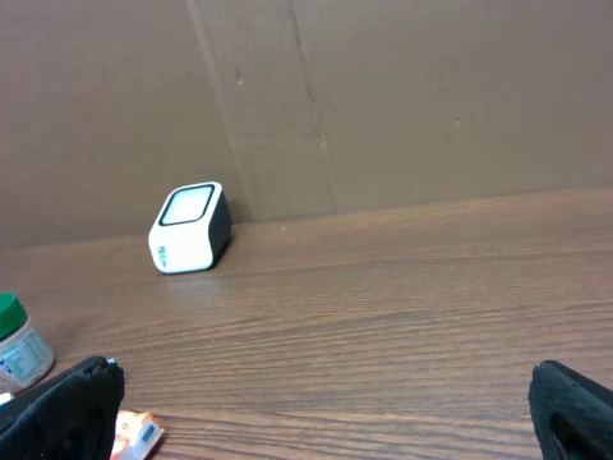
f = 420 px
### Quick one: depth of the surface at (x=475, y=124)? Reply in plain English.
The camera is separated from the surface at (x=475, y=124) by 54.3cm.

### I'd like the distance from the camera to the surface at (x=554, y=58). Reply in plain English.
Seen from the camera, the surface at (x=554, y=58) lies at a depth of 48.3cm.

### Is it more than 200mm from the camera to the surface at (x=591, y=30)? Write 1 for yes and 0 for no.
1

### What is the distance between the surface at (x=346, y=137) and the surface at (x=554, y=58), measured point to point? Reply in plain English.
The estimated distance from the surface at (x=554, y=58) to the surface at (x=346, y=137) is 28.1cm.

